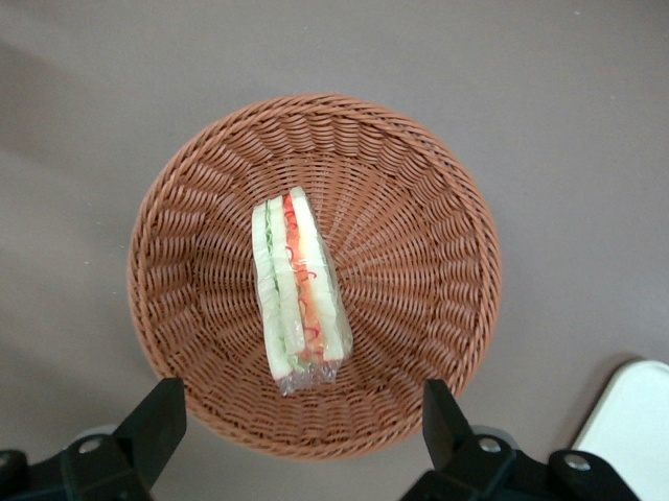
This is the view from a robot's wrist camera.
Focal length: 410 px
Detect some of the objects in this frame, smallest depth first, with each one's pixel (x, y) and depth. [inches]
wrapped sandwich: [308, 335], 10.0 in
brown wicker basket: [412, 239], 13.9 in
white plastic object: [628, 426], 15.5 in

